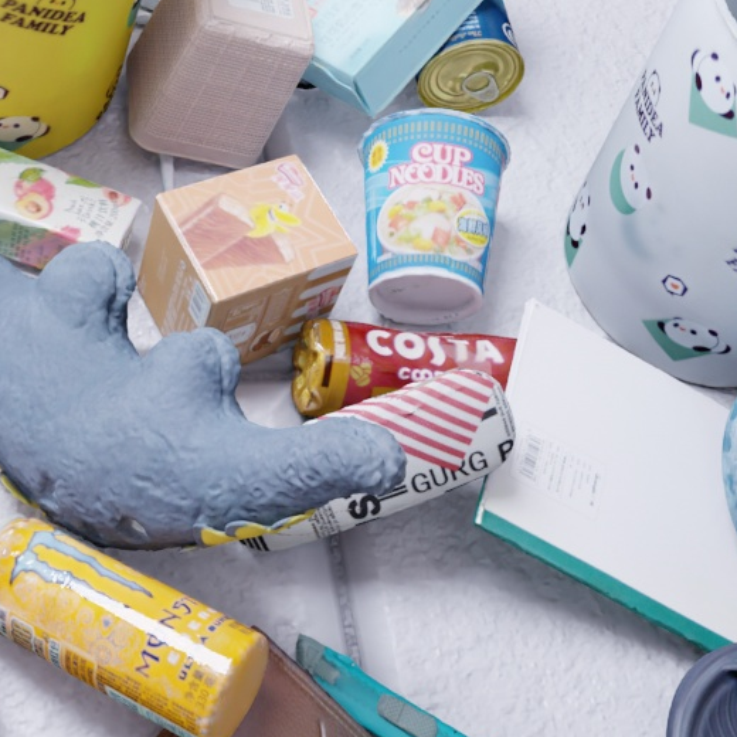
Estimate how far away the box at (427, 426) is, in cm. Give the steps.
Endpoints: (247, 541), (514, 444)
Actual span ~ 15.4 cm
Span in the image = sqrt((514 - 247)**2 + (541 - 444)**2) = 284 px
Focal length ~ 1300 px
Distance from the camera = focal length * actual span / span in the image = 1300 * 15.4 / 284 = 70.5 cm
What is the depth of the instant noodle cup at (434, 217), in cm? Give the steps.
Endpoints: (434, 108), (434, 325)
Actual span ~ 13.6 cm
Span in the image = 325 - 108 = 217 px
Distance from the camera = focal length * actual span / span in the image = 1300 * 13.6 / 217 = 81.5 cm
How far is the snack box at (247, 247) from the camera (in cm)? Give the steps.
Endpoints: (146, 308), (334, 214)
Actual span ~ 12.3 cm
Span in the image = sqrt((334 - 146)**2 + (308 - 214)**2) = 210 px
Distance from the camera = focal length * actual span / span in the image = 1300 * 12.3 / 210 = 76.1 cm
